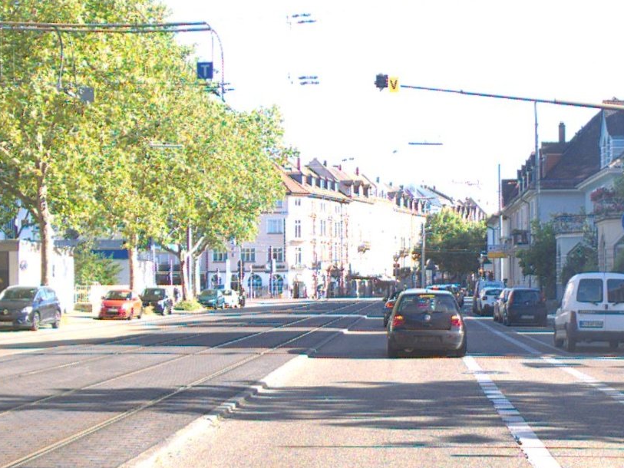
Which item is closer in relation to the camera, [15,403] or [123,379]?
[15,403]

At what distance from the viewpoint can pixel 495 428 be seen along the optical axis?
13098 millimetres

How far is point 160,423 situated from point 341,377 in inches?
301

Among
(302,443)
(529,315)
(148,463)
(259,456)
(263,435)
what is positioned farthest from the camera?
(529,315)

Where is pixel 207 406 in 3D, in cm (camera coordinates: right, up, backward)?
(-124, -196, -1492)

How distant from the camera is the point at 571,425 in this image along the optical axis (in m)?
13.3

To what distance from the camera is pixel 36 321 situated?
1910 inches

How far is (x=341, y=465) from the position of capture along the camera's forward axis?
10.6 meters

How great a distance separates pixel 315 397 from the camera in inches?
663

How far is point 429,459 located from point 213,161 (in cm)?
6257

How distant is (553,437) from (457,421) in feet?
5.37

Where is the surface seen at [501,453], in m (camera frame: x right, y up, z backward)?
(1.73, -1.92, -11.18)

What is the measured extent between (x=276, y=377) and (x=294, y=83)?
8.85 m

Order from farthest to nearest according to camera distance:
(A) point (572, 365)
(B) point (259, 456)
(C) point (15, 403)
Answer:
(A) point (572, 365), (C) point (15, 403), (B) point (259, 456)

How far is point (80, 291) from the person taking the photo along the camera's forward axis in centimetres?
7456

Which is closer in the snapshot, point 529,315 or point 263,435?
point 263,435

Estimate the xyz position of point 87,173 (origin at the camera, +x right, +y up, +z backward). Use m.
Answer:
(-10.65, 2.74, -60.78)

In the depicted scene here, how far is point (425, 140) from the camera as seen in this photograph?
58.7 metres

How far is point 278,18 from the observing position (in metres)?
26.4

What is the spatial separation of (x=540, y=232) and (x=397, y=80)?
161 feet

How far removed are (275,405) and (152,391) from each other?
6.91 ft

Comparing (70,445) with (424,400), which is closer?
(70,445)

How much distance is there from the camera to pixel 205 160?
71.9 m
